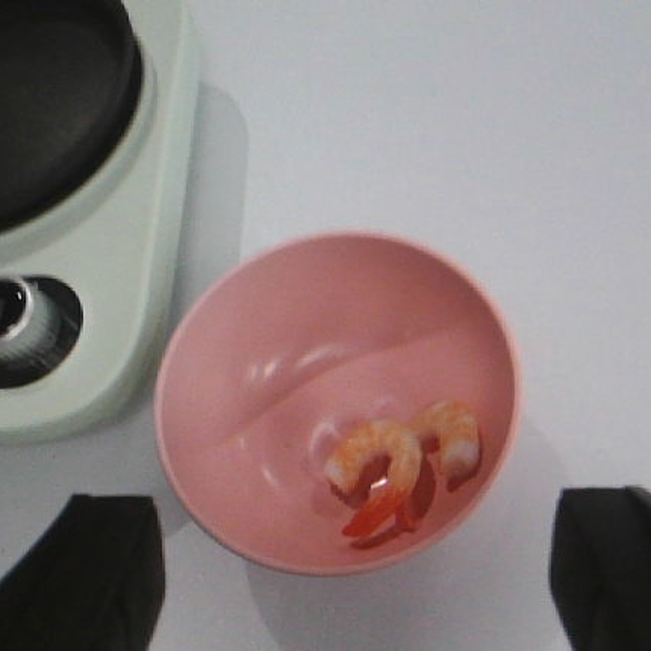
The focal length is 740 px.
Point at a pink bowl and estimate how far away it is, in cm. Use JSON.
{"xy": [335, 332], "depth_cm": 31.8}
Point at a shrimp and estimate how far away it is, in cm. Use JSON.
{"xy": [374, 439], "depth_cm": 29.8}
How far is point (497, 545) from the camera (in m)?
0.294
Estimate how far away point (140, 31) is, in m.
0.365
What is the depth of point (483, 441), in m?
0.280
